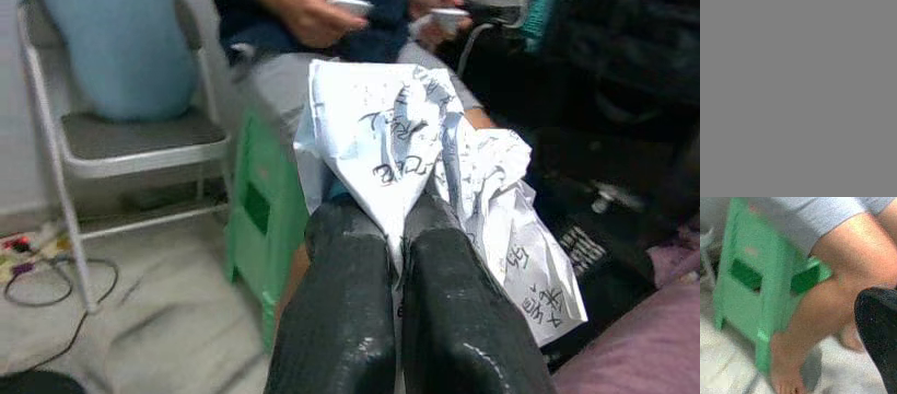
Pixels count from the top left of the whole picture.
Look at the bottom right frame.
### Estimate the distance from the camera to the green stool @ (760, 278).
100 centimetres

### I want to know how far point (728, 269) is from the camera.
103 centimetres

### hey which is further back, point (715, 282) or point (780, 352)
point (715, 282)

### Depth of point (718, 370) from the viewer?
104 centimetres

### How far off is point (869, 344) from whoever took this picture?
10 centimetres

